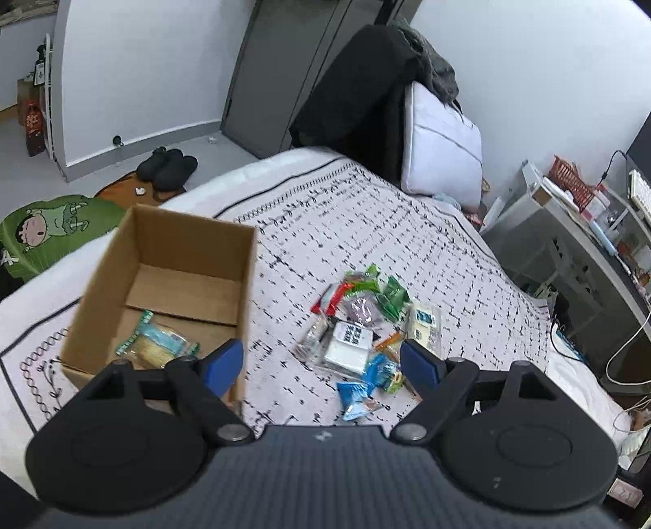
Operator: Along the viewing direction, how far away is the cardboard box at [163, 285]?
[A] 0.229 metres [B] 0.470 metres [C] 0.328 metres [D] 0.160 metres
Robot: [C] 0.328 metres
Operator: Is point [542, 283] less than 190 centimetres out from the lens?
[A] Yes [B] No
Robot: [A] Yes
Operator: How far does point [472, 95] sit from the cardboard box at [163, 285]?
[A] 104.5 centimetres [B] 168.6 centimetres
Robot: [A] 104.5 centimetres
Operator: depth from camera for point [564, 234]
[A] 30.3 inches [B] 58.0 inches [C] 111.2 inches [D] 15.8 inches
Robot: [A] 30.3 inches
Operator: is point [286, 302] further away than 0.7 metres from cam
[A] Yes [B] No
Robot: [B] No
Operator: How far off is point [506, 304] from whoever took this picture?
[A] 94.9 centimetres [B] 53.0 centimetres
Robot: [B] 53.0 centimetres
